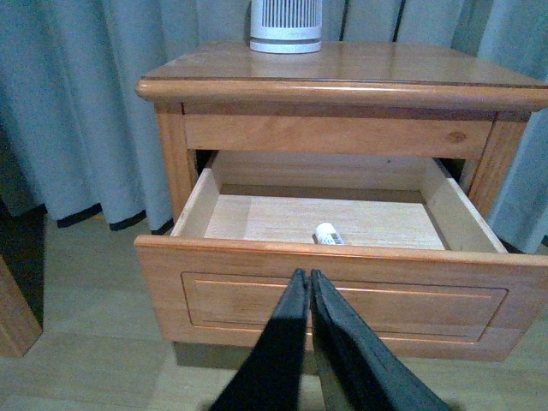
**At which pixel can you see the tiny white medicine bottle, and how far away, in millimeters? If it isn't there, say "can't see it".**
(327, 234), 441 mm

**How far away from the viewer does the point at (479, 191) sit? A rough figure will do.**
453 mm

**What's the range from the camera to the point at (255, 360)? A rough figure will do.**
65 mm

